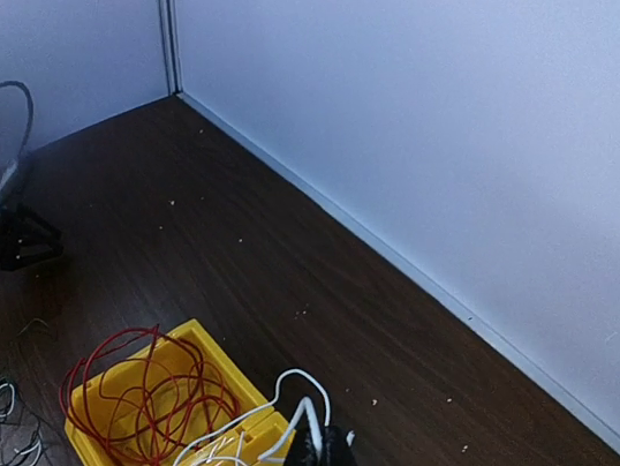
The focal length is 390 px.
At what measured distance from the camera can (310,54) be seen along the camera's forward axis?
0.512 m

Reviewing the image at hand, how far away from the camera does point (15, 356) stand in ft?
1.220

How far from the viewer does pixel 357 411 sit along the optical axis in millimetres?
380

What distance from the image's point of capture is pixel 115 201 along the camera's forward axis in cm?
57.9

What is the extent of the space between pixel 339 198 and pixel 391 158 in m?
0.135

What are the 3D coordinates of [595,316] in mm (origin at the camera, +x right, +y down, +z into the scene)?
(309, 90, 339)

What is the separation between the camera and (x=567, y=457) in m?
0.333

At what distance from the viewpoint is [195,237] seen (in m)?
0.536

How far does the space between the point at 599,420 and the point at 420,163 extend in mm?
409

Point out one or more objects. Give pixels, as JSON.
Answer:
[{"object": "white cable", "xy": [327, 401]}]

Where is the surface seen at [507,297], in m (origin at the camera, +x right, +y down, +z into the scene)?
(0.239, 0.077, 0.428)

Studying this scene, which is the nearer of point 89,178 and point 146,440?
point 146,440

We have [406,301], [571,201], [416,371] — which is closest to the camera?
[571,201]

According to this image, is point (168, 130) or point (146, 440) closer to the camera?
point (146, 440)

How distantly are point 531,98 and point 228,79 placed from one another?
0.561m

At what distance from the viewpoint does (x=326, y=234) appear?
1.831 ft

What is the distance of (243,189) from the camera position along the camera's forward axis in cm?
61.5

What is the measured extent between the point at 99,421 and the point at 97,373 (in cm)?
8.9
